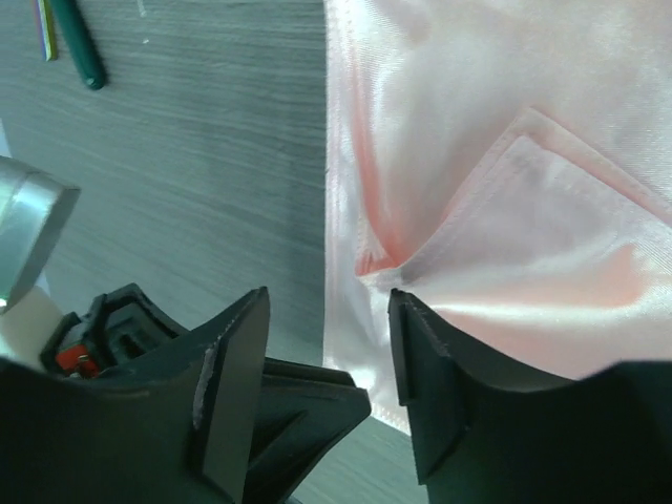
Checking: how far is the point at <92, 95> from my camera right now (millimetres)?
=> Roughly 285 mm from the viewpoint.
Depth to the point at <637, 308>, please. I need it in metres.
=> It's 0.143 m away.
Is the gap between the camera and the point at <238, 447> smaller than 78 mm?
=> No.
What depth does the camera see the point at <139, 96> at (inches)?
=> Around 10.1 in.
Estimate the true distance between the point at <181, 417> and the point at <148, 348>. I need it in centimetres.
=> Somewhere around 8.4 cm.
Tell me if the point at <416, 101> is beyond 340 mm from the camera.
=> No.
